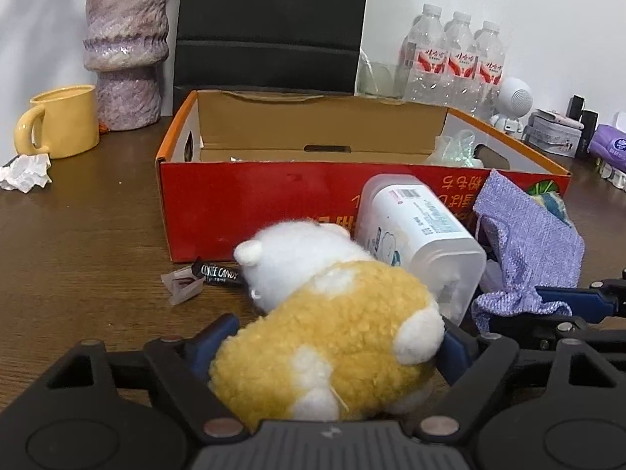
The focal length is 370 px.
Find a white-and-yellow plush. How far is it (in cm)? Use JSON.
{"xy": [349, 346], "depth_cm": 11.3}
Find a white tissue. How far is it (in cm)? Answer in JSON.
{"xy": [27, 172], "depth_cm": 29.2}
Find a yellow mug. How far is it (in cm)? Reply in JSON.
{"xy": [60, 118], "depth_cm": 34.2}
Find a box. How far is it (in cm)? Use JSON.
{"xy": [241, 163], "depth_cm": 20.2}
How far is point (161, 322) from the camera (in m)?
0.186
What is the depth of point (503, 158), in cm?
37.2
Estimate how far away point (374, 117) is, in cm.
44.8
